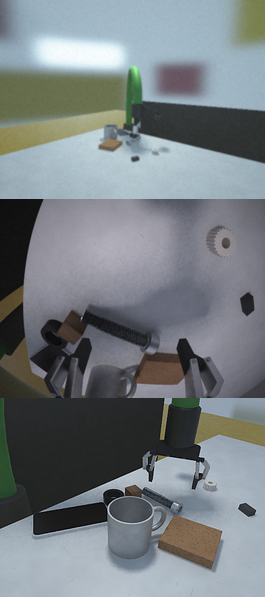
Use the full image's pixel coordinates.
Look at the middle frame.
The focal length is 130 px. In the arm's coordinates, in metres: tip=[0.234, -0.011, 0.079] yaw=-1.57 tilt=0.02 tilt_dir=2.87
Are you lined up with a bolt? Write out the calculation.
Bolt: pixel (123, 333)
Where the gripper would land: (134, 315)
Offset right in the picture ≈ -0.014 m
Offset up in the picture ≈ -0.014 m
Picture right, in the arm's axes = (cos(yaw), sin(yaw)) = (cos(-1.57), sin(-1.57)) = (0.001, -1.000)
Picture up, in the arm's axes = (-sin(yaw), cos(yaw)) = (1.000, 0.001)
Move = offset right × picture right + offset up × picture up = -0.014 × (0.001, -1.000) + (-0.014) × (1.000, 0.001) = (-0.014, 0.014) m
New position = tip + move = (0.234, -0.011) + (-0.014, 0.014) = (0.220, 0.003) m
Length of the move = √((-0.014)² + 0.014²) = 0.01980 m
Lined up (within 0.02 m)? 0.01980 < 0.02, so yes
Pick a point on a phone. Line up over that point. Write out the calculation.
Phone: pixel (48, 356)
Where the gripper would land: (134, 315)
Offset right in the picture ≈ -0.186 m
Offset up in the picture ≈ -0.114 m
Picture right, in the arm's axes = (cos(yaw), sin(yaw)) = (cos(-1.57), sin(-1.57)) = (0.001, -1.000)
Picture up, in the arm's axes = (-sin(yaw), cos(yaw)) = (1.000, 0.001)
Move = offset right × picture right + offset up × picture up = -0.186 × (0.001, -1.000) + (-0.114) × (1.000, 0.001) = (-0.114, 0.186) m
New position = tip + move = (0.234, -0.011) + (-0.114, 0.186) = (0.120, 0.175) m
Length of the move = √((-0.114)² + 0.186²) = 0.218 m
Already lined up (within 0.02 m)? 0.218 ≥ 0.02, so no
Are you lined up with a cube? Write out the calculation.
Cube: pixel (72, 328)
Where the gripper would land: (134, 315)
Offset right in the picture ≈ -0.079 m
Offset up in the picture ≈ -0.002 m
Picture right, in the arm's axes = (cos(yaw), sin(yaw)) = (cos(-1.57), sin(-1.57)) = (0.001, -1.000)
Picture up, in the arm's axes = (-sin(yaw), cos(yaw)) = (1.000, 0.001)
Move = offset right × picture right + offset up × picture up = -0.079 × (0.001, -1.000) + (-0.002) × (1.000, 0.001) = (-0.002, 0.079) m
New position = tip + move = (0.234, -0.011) + (-0.002, 0.079) = (0.232, 0.068) m
Length of the move = √((-0.002)² + 0.079²) = 0.079 m
Lined up (within 0.02 m)? 0.079 ≥ 0.02, so no
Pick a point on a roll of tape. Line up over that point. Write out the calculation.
Roll of tape: pixel (51, 337)
Where the gripper would land: (134, 315)
Offset right in the picture ≈ -0.145 m
Offset up in the picture ≈ -0.046 m
Picture right, in the arm's axes = (cos(yaw), sin(yaw)) = (cos(-1.57), sin(-1.57)) = (0.001, -1.000)
Picture up, in the arm's axes = (-sin(yaw), cos(yaw)) = (1.000, 0.001)
Move = offset right × picture right + offset up × picture up = -0.145 × (0.001, -1.000) + (-0.046) × (1.000, 0.001) = (-0.046, 0.145) m
New position = tip + move = (0.234, -0.011) + (-0.046, 0.145) = (0.188, 0.134) m
Length of the move = √((-0.046)² + 0.145²) = 0.152 m
Already lined up (within 0.02 m)? 0.152 ≥ 0.02, so no
